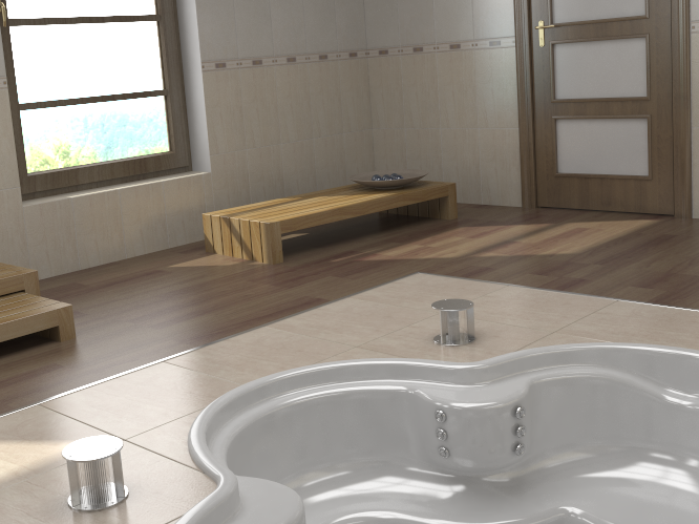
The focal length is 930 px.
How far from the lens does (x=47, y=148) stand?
498 centimetres

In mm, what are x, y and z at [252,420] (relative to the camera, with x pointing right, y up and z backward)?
(-304, -493, -2922)

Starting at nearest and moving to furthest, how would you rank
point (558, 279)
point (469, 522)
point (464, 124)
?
point (469, 522) → point (558, 279) → point (464, 124)

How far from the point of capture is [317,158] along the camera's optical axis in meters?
6.28

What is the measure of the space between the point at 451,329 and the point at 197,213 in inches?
103

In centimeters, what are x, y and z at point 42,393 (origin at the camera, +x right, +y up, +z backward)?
(-103, -44, -310)

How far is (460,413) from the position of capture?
2.93 meters

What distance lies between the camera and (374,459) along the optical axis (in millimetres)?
3164

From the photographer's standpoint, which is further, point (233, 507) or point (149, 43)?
point (149, 43)

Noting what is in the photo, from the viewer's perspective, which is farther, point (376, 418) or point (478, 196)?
point (478, 196)

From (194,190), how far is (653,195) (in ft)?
8.71

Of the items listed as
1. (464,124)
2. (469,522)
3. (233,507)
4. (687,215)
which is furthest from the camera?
(464,124)

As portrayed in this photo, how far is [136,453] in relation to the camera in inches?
101

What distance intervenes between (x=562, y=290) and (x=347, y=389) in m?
1.26

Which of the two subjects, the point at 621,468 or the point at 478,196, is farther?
the point at 478,196

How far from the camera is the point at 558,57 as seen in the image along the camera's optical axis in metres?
5.61

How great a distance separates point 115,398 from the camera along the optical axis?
118 inches

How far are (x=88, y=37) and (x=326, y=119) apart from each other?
1813 millimetres

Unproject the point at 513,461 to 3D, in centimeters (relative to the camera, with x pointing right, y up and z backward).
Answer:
(52, -63, -302)

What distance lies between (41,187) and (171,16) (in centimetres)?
133

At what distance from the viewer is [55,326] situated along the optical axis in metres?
3.64

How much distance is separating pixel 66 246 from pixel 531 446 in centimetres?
285

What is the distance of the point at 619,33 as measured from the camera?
5.31m
